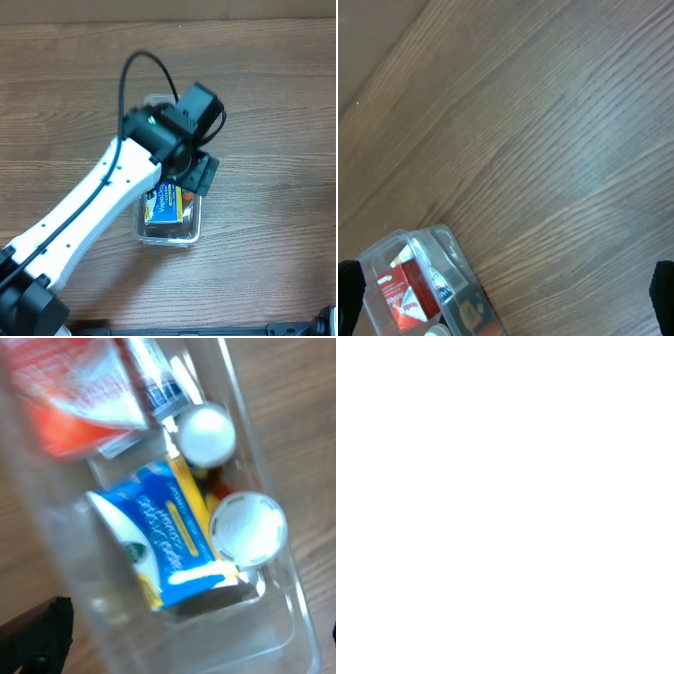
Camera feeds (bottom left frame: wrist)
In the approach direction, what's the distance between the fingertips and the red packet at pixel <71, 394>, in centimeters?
11.7 centimetres

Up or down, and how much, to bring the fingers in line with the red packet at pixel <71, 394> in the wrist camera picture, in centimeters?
up by 5.4 centimetres

